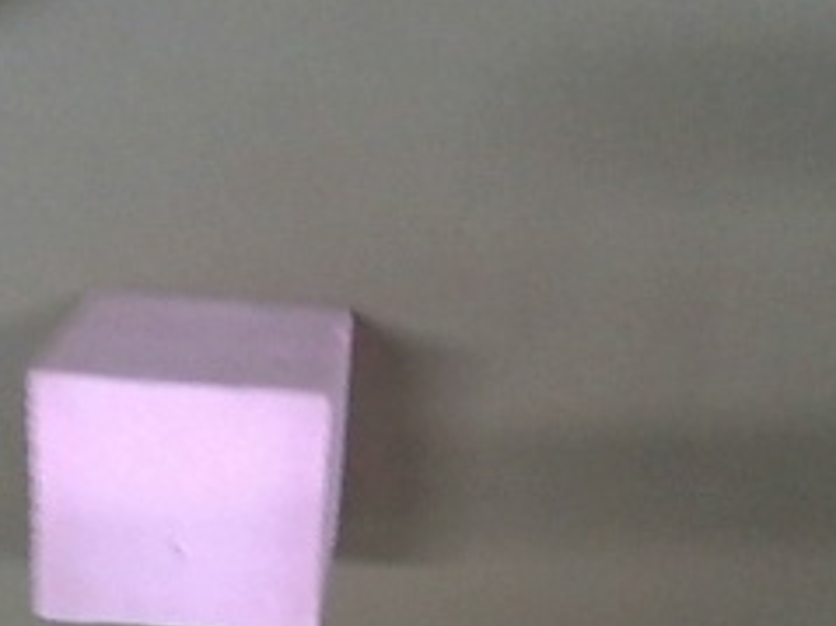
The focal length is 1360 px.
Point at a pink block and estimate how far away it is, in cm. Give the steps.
Position in the image: (190, 463)
Edge pixels: (28, 456), (342, 476)
Span in pixels = sqrt((342 - 28)^2 + (476 - 456)^2) = 315 px
True span ≈ 6.6 cm
Depth = focal length * true span / span in pixels = 1360 * 6.6 / 315 = 28.5 cm
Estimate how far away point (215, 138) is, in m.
0.317
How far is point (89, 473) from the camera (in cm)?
28.5
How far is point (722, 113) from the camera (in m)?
0.312
